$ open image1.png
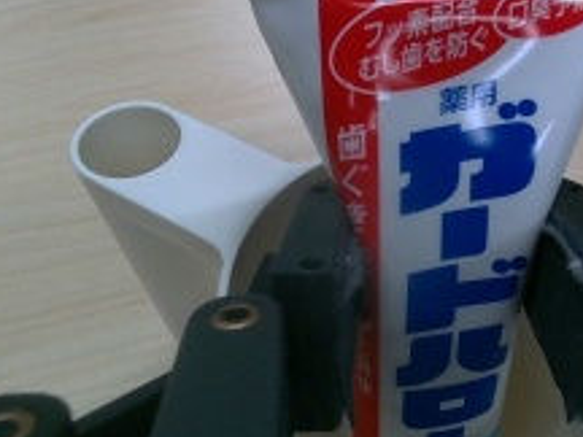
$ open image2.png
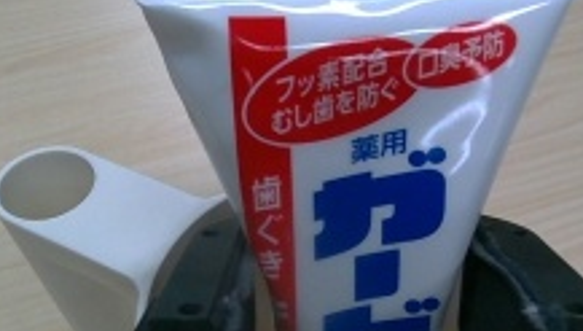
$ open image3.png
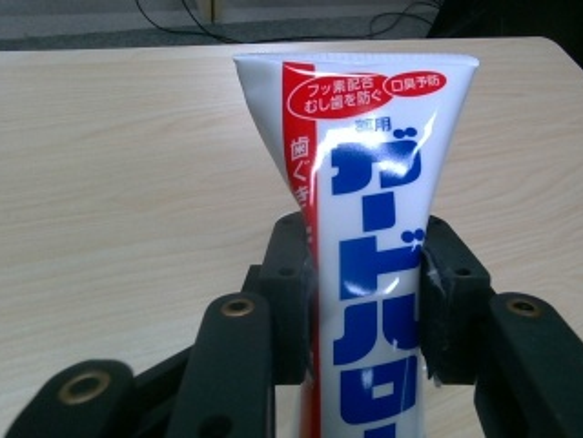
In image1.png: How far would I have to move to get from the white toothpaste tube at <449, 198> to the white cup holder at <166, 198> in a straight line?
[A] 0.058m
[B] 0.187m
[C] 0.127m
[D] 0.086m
[A] 0.058m
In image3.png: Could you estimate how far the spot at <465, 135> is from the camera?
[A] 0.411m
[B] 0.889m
[A] 0.411m
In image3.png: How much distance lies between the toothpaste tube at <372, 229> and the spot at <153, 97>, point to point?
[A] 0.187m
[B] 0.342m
[B] 0.342m
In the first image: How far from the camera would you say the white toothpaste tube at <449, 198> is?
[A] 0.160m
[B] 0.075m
[B] 0.075m
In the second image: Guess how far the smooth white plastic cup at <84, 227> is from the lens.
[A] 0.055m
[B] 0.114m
[B] 0.114m
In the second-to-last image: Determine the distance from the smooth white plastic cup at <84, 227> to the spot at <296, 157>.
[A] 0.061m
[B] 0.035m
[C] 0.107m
[A] 0.061m
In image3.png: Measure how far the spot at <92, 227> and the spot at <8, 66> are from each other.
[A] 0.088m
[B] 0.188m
[B] 0.188m
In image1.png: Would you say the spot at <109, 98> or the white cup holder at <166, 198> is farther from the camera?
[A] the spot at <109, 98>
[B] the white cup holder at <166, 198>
[A] the spot at <109, 98>
